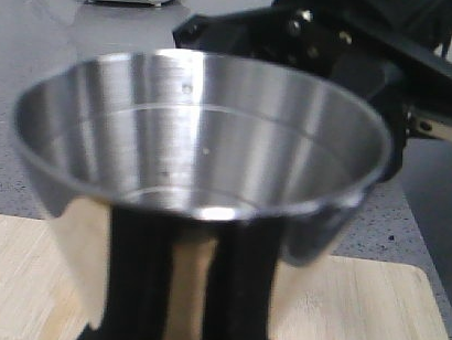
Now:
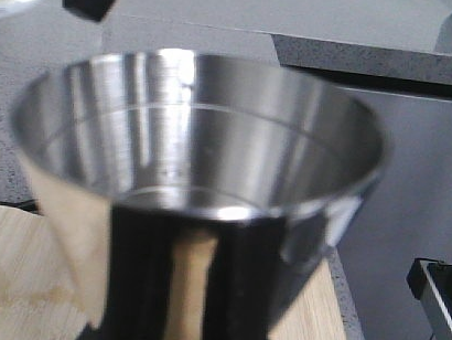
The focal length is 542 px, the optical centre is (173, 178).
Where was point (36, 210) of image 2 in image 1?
hidden
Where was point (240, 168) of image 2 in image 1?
moved
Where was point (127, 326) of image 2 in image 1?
on the gripper
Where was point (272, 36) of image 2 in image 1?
hidden
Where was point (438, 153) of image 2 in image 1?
out of view
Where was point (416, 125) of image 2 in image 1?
out of view
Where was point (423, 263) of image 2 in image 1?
out of view
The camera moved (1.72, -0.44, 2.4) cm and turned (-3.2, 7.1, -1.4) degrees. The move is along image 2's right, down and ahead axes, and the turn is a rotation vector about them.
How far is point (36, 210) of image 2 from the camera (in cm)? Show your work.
In image 1: hidden, so can't triangulate
Depth ~ 33.2 cm
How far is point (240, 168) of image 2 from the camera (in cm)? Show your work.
In image 1: it moved, so can't triangulate
Depth ~ 11.6 cm
